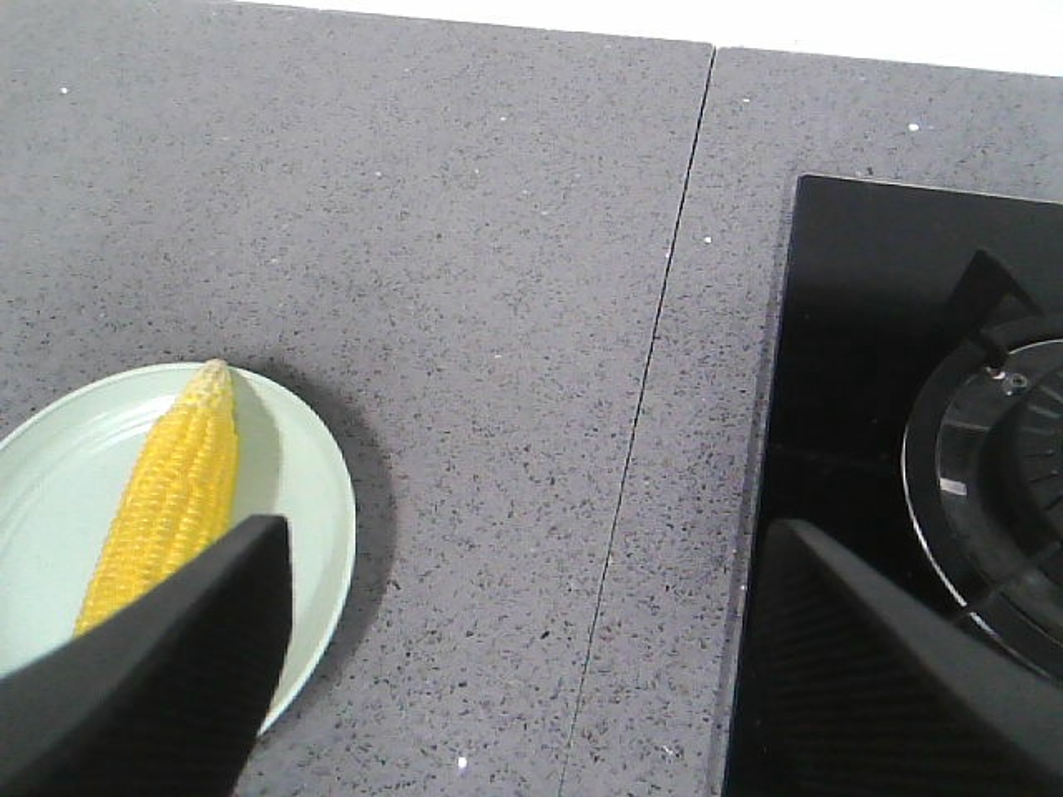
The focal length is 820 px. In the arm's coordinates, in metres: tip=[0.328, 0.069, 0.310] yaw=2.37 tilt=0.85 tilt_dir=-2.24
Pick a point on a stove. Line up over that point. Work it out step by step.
Stove: at (930, 417)
Going straight down, the gripper lands at: (586, 715)
Gap right in the image ≈ 0.159 m
Gap up in the image ≈ 0.125 m
Image right, in the arm's axes = (cos(yaw), sin(yaw)) = (cos(2.37), sin(2.37)) = (-0.717, 0.697)
Image up, in the arm's axes = (-sin(yaw), cos(yaw)) = (-0.697, -0.717)
Move = gap right × image right + gap up × image up = 0.159 × (-0.717, 0.697) + 0.125 × (-0.697, -0.717) = (-0.201, 0.021) m
Goal = tip + move = (0.328, 0.069) + (-0.201, 0.021) = (0.127, 0.090) m
Distance to move = √((-0.201)² + 0.021²) = 0.202 m
Lined up before the move (within 0.02 m)? 0.202 ≥ 0.02, so no
